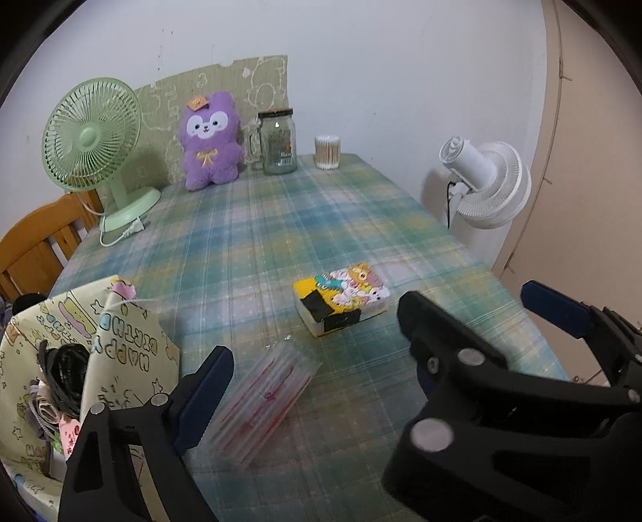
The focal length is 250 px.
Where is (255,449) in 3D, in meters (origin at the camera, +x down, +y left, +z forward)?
(0.112, 0.045, 0.133)

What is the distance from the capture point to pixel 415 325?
8.8cm

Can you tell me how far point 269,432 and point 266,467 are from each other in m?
0.03

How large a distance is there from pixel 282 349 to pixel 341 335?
0.06 m

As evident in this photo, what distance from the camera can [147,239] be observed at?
33.0 cm

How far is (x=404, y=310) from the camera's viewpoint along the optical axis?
9.6cm

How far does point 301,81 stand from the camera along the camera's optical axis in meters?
0.44

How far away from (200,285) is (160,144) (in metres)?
0.46

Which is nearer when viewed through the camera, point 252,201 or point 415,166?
point 252,201

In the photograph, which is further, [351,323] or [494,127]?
[494,127]

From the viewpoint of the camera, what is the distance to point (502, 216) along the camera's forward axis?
1.665ft

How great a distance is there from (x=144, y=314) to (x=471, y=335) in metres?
0.19

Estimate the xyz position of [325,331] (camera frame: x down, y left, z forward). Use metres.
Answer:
(0.041, -0.002, 0.201)

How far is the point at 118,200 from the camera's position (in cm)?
38.6

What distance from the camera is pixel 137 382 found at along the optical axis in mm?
108

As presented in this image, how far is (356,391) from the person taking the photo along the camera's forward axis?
171mm

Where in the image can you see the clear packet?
(265,398)
